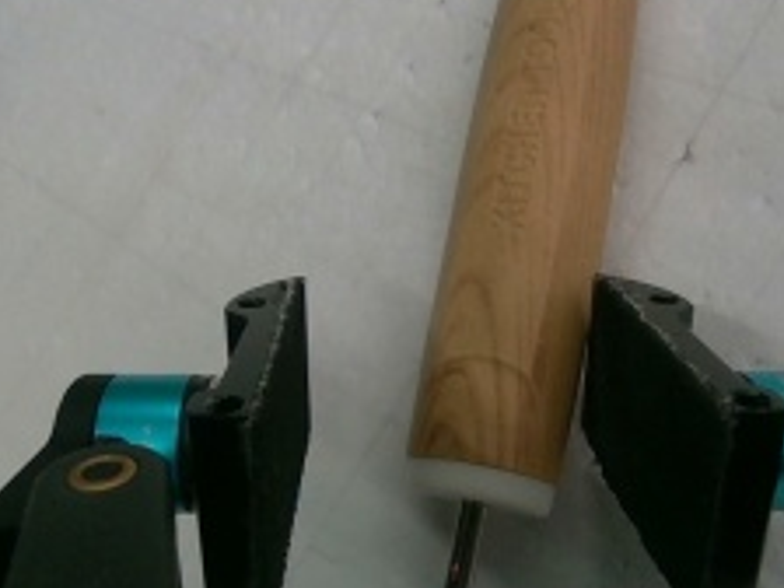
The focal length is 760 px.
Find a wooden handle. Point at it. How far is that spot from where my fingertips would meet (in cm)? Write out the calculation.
Where the fingertips would meet: at (429, 369), depth: about 11.2 cm
Wooden handle: at (509, 334), depth: about 10.6 cm
Forward = object depth - fingertip depth = 10.6 - 11.2 = -0.6 cm
Right of the fingertips: about 1.1 cm
Down from the fingertips: about -0.5 cm
Total distance = sqrt(forward^2 + right^2 + down^2) = sqrt((-0.6)^2 + 1.1^2 + (-0.5)^2) = 1.3 cm
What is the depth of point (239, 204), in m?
0.15
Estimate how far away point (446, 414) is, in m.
0.11
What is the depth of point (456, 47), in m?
0.14
